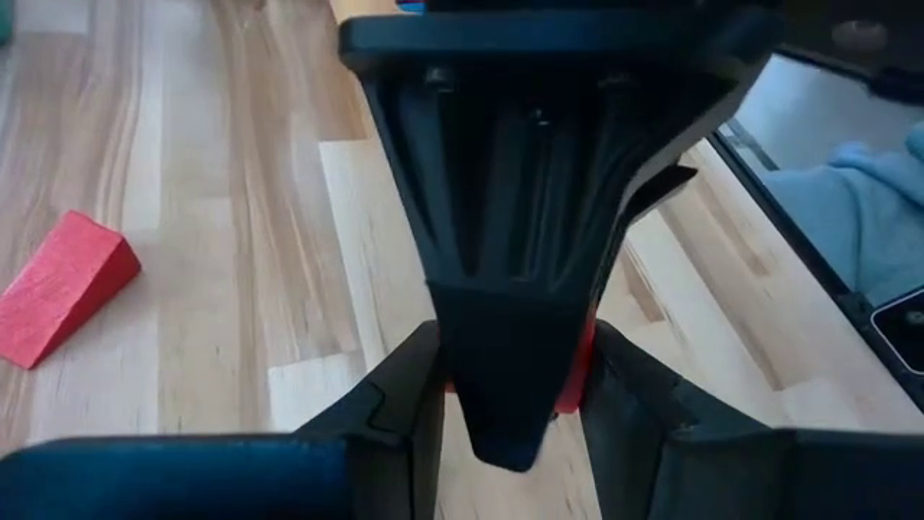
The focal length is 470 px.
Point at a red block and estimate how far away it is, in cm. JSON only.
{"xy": [81, 267], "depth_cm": 20.2}
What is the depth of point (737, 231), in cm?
34.0
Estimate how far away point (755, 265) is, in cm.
32.4
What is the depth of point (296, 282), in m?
0.242
